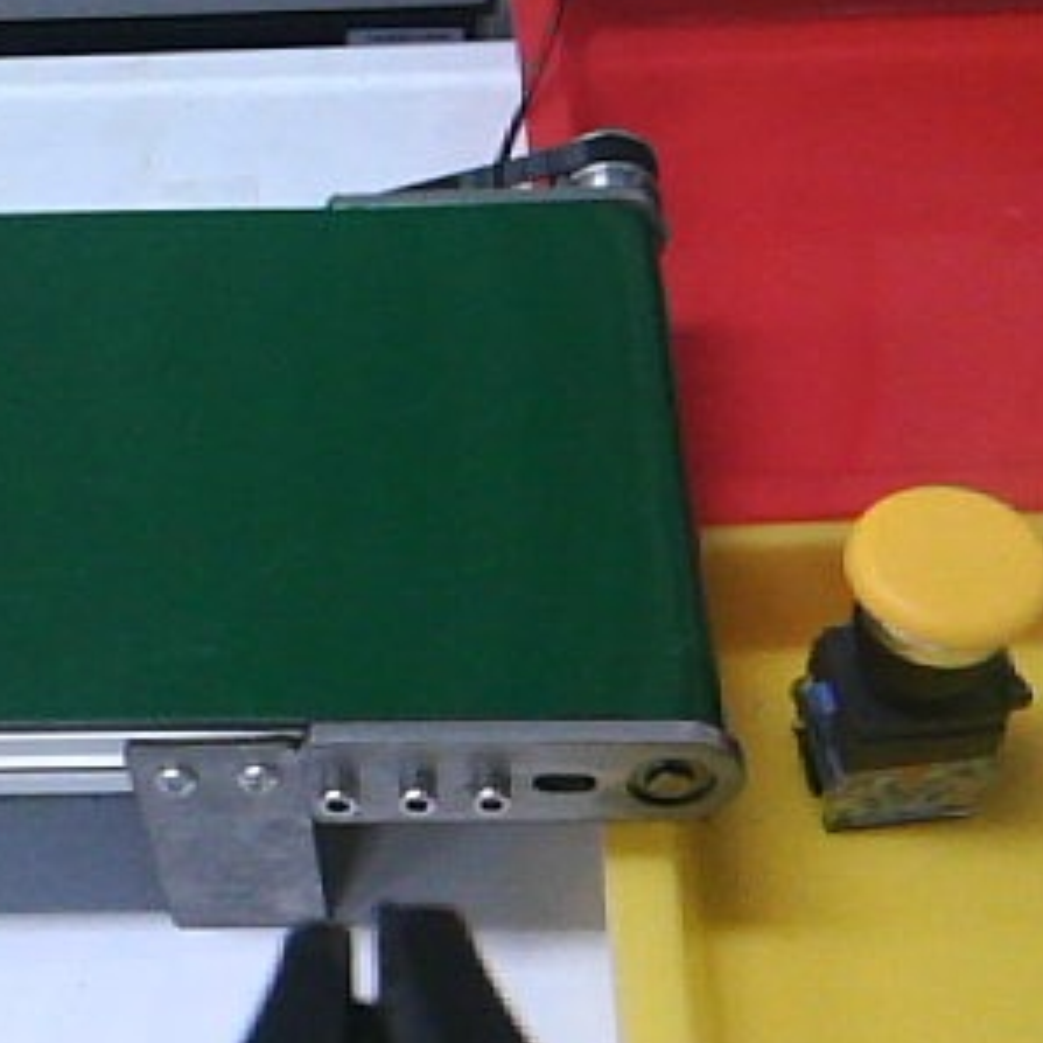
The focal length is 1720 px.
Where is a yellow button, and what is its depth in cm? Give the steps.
Position in the image: (943, 561)
Edges: (881, 502), (1015, 635)
Size in pixels = sqrt((1015 - 881)^2 + (635 - 502)^2) = 189 px
True size: about 3.6 cm
Distance = focal length * true size / size in pixels = 1720 * 3.6 / 189 = 32.8 cm
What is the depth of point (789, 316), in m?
0.48
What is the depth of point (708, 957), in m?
0.36
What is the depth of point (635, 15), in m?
0.56
